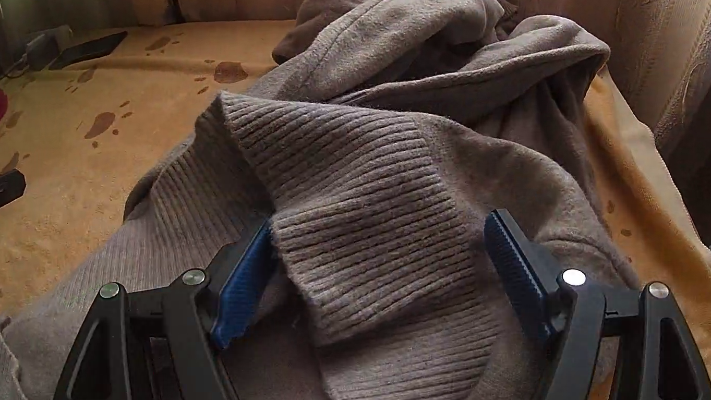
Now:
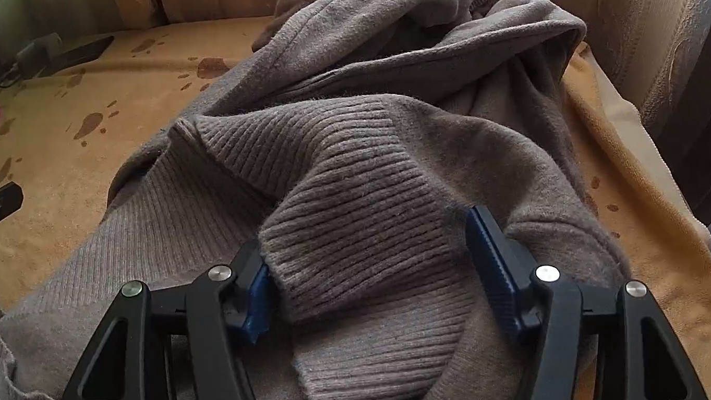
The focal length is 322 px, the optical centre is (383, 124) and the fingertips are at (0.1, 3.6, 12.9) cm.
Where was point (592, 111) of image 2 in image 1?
[610, 134]
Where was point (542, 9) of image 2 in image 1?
[568, 32]
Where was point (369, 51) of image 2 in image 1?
[399, 69]
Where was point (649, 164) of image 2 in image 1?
[661, 187]
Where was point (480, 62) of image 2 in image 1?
[510, 86]
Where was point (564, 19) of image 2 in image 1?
[590, 43]
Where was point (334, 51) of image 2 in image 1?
[364, 70]
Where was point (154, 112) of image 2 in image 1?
[170, 115]
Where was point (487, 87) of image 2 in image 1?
[516, 111]
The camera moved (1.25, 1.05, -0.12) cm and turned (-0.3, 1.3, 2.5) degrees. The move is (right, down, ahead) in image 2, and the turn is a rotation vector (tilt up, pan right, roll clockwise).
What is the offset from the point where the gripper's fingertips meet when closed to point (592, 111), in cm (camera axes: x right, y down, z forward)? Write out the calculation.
Match in image 1: (610, 134)
Lens distortion: too large to triangulate
Depth by eye ≈ 23.3 cm
Right of the camera ≈ 17.9 cm
Down from the camera ≈ -1.1 cm
From the fingertips = (right, down, depth) - fingertips = (17.9, -1.1, 23.3) - (0.1, 3.6, 12.9) = (17.8, -4.7, 10.4) cm
Would closing now pinch that exact spot? no
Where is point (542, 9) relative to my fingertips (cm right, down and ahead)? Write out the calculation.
Match in image 1: (568, 32)
Lens distortion: large, but it mostly cancels out here
Without the rotation = (568, 32) rotated by (0.3, -1.3, -2.5) degrees = (555, 24)
Disparity in y = 24 - 9 = 15 px
Pixels from centre = 24 - 124 = -100 px
Depth = (focal length * move down - pixels from centre * move ahead) / disparity = (322 * 1.05 - (-100) * (-0.12)) / 15 = (338.1 - 12) / 15 = 326.1 / 15 = 21.7 cm
Right of the camera ≈ 12.4 cm
Down from the camera ≈ -8.9 cm
From the fingertips = (right, down, depth) - fingertips = (12.4, -8.9, 21.7) - (0.1, 3.6, 12.9) = (12.3, -12.5, 8.8) cm
Would closing now pinch that exact spot? no
